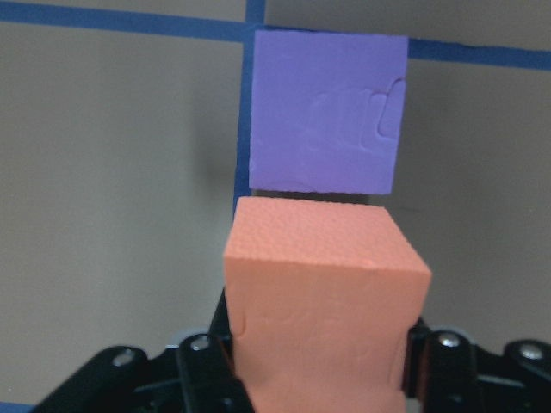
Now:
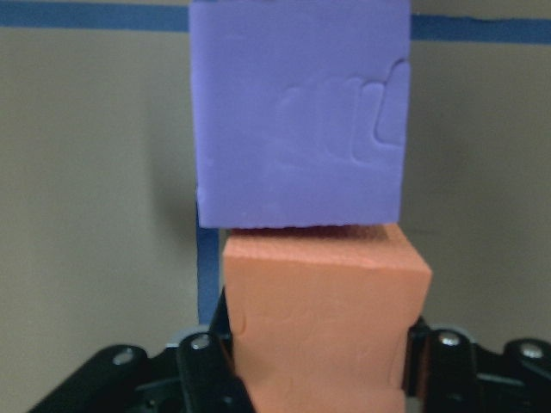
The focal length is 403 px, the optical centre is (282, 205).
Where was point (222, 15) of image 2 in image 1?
[278, 41]
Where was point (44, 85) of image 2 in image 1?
[124, 76]
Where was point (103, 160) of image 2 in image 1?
[165, 138]
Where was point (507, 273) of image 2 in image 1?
[477, 248]
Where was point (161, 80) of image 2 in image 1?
[215, 78]
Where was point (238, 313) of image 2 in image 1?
moved
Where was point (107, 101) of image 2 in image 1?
[172, 91]
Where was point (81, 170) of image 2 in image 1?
[147, 145]
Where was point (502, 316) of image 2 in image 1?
[471, 282]
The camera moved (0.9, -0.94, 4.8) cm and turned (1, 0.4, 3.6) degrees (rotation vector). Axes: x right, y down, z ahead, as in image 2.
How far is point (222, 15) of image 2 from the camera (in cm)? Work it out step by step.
Match in image 1: (278, 41)
Lens distortion: small
Corrected for the turn = (278, 41) rotated by (-1, -0.4, -3.6) degrees = (265, 50)
Disparity in x = 265 - 222 = 43 px
Pixels from centre = 265 - 282 = -17 px
Depth = (focal length · move right - pixels from centre · move ahead) / disparity = (403 · 0.9 - (-17) · 4.8) / 43 = (362.7 - (-81.6)) / 43 = 444.3 / 43 = 10.3 cm
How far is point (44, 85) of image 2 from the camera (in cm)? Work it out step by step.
Match in image 1: (124, 76)
Lens distortion: small
Corrected for the turn = (124, 76) rotated by (-1, -0.4, -3.6) degrees = (114, 94)
Disparity in x = 114 - 44 = 70 px
Pixels from centre = 114 - 282 = -168 px
Depth = (focal length · move right - pixels from centre · move ahead) / disparity = (403 · 0.9 - (-168) · 4.8) / 70 = (362.7 - (-806.4)) / 70 = 1169.1 / 70 = 16.7 cm
